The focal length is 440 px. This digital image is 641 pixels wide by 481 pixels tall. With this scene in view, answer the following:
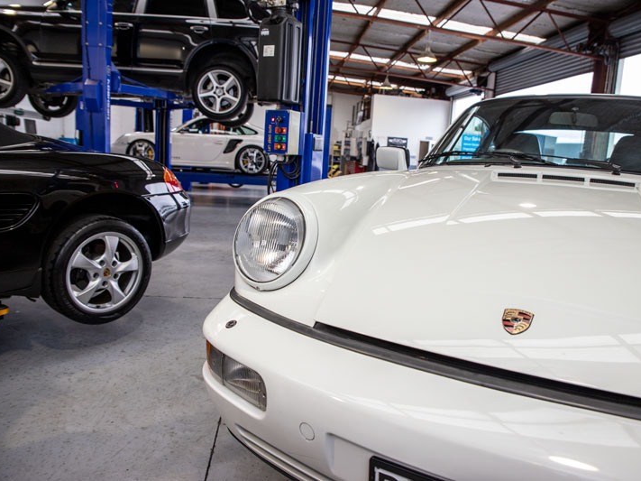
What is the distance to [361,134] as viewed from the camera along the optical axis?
60.3ft

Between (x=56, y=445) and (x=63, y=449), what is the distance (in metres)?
0.04

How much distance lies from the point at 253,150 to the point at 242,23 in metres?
3.71

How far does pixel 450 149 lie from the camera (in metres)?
2.05

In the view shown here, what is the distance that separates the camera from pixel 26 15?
4.89 metres

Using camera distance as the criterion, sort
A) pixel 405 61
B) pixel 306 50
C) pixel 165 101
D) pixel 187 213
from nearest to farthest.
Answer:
pixel 187 213 → pixel 306 50 → pixel 165 101 → pixel 405 61

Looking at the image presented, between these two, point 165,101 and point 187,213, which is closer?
point 187,213

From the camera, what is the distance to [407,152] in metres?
2.29

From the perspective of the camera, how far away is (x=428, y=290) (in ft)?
3.11

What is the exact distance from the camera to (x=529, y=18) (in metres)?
10.5

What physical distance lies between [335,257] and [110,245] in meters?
1.69

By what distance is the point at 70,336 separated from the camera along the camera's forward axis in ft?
7.80

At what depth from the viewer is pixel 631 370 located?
74 cm

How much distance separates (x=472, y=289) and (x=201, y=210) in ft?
22.2

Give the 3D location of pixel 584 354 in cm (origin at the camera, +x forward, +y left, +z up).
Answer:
(78, -48, -20)

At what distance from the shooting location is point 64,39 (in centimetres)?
499

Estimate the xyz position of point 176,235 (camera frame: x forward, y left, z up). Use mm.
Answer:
(2778, 897, 28)

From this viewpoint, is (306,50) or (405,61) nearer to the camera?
(306,50)

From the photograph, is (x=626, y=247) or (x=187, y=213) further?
(x=187, y=213)

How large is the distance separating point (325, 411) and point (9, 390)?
1614 mm

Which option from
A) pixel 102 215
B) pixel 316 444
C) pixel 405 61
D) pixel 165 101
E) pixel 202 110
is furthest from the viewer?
pixel 405 61

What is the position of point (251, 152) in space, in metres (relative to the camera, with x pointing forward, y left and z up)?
(8.66, 1.35, 1.71)

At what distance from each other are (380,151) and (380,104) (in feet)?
49.9
